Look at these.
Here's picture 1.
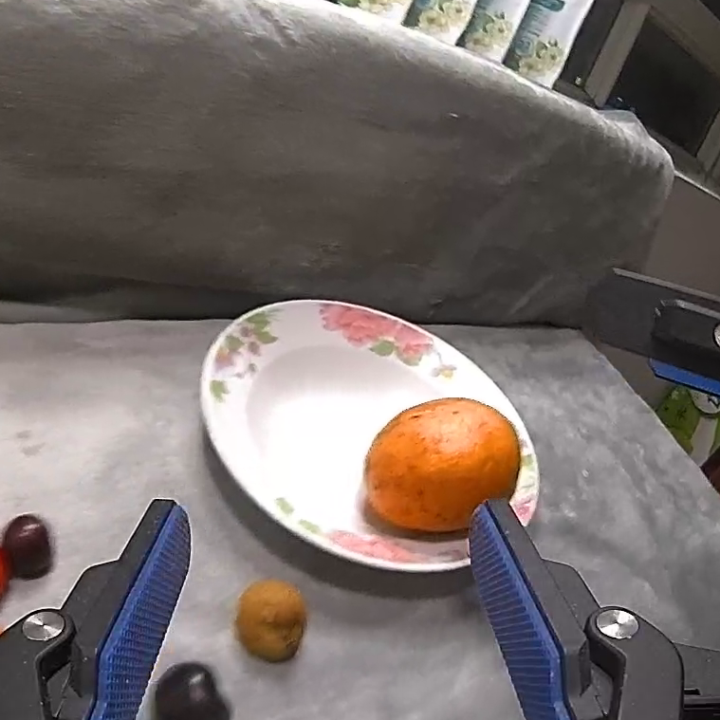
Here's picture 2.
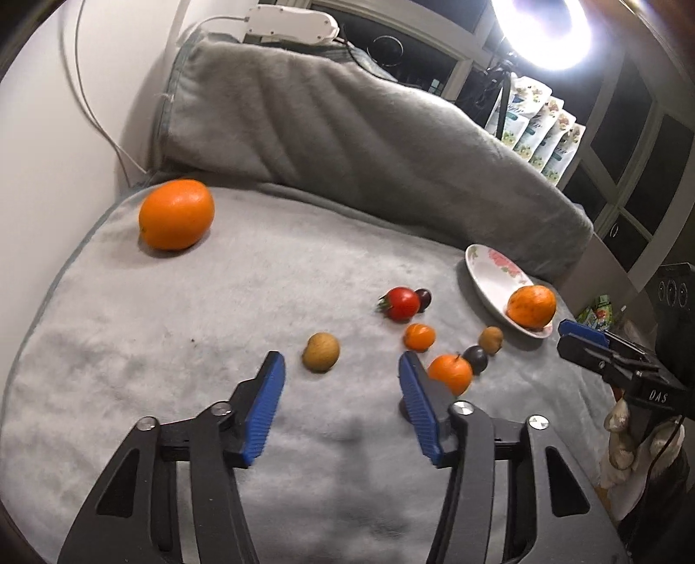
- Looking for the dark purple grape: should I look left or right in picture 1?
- left
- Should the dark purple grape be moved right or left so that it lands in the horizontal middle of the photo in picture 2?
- left
